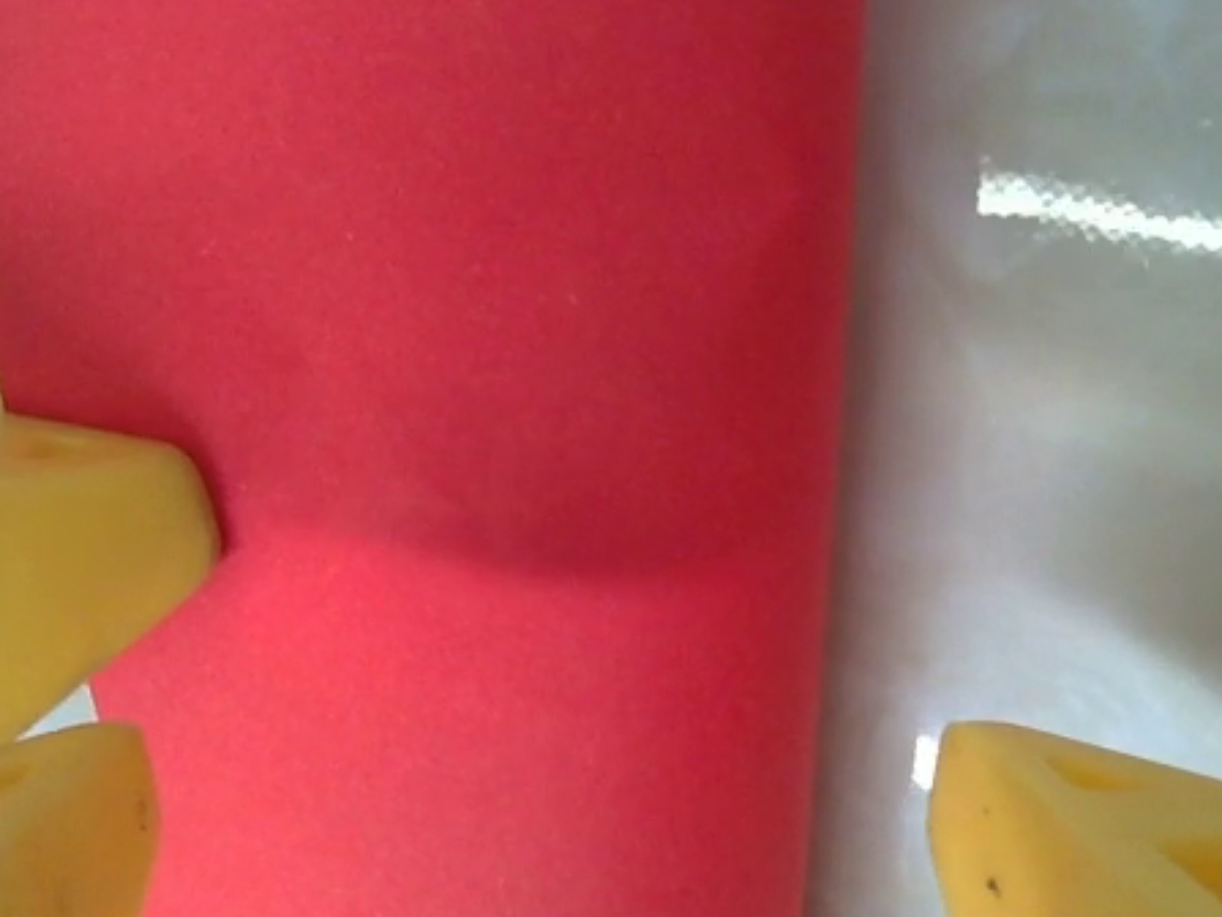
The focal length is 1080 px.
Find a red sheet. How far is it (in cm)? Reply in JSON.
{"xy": [402, 53], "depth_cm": 9.8}
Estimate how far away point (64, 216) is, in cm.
11.4
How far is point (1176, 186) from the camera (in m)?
0.097
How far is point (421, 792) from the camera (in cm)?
12.4
